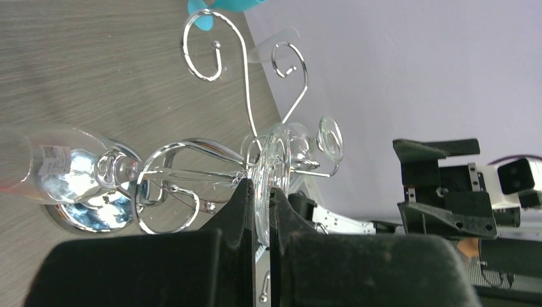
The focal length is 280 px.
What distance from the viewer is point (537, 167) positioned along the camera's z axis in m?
0.331

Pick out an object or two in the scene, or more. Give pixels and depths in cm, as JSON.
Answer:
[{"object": "bowl", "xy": [54, 171], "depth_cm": 17.0}]

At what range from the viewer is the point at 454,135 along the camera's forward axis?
70.5 centimetres

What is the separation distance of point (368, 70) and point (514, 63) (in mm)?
303

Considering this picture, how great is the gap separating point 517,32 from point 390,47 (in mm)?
243

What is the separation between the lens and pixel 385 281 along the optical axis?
3.1 cm

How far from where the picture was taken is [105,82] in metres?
0.450

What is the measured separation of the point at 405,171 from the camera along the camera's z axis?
40.2 cm

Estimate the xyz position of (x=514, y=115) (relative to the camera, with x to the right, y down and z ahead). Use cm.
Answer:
(56.2, -9.0, 63.1)

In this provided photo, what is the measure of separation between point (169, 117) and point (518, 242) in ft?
3.396

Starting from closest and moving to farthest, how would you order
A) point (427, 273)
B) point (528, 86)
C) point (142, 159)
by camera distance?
point (427, 273) < point (142, 159) < point (528, 86)

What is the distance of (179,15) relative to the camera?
1.950 feet

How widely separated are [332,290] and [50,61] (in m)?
0.506

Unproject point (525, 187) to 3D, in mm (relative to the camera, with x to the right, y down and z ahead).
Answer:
(309, 41, 333)

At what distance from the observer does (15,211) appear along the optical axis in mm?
342

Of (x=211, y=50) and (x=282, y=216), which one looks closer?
(x=282, y=216)

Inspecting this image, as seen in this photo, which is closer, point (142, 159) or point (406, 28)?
point (142, 159)

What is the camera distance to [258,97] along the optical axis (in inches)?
31.33
